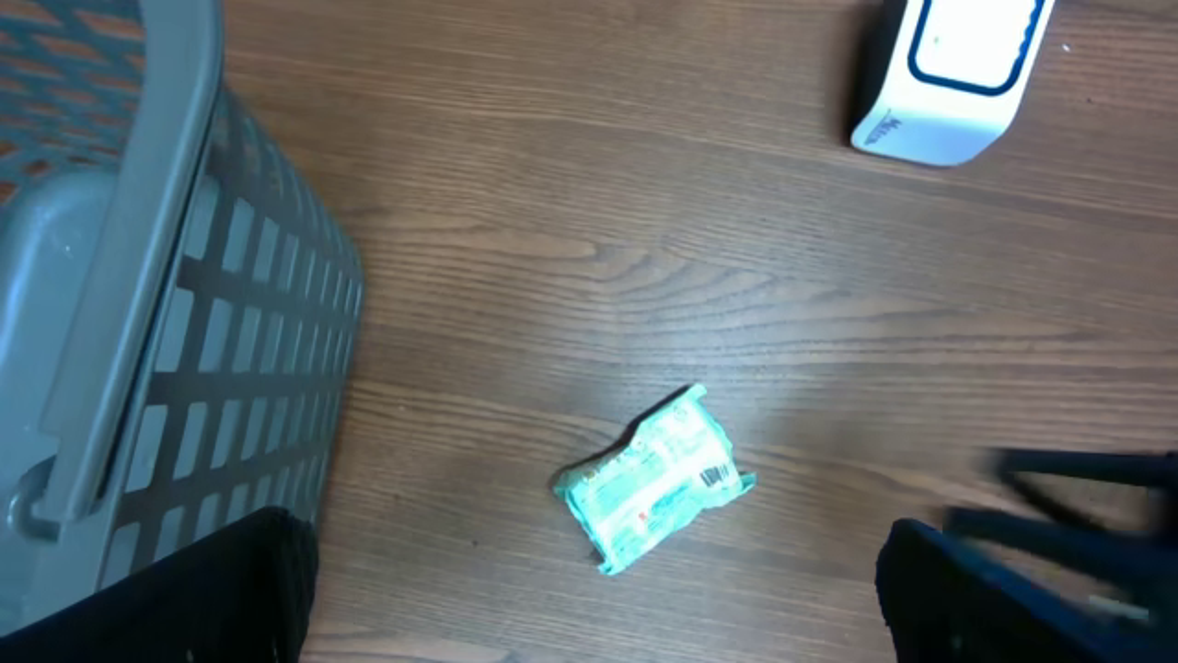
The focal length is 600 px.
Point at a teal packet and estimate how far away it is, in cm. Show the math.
Location: (639, 490)
Endpoints: (582, 525), (726, 434)
Size in pixels = √((726 - 582)² + (525 - 434)²) = 170 px
Real size ≈ 11.0 cm
Depth = focal length · real size / size in pixels = 600 · 11.0 / 170 = 38.8 cm
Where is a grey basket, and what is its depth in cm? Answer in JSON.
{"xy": [153, 476], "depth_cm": 17.9}
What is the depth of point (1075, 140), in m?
0.449
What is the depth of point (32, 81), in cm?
26.3
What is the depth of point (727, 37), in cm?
44.7
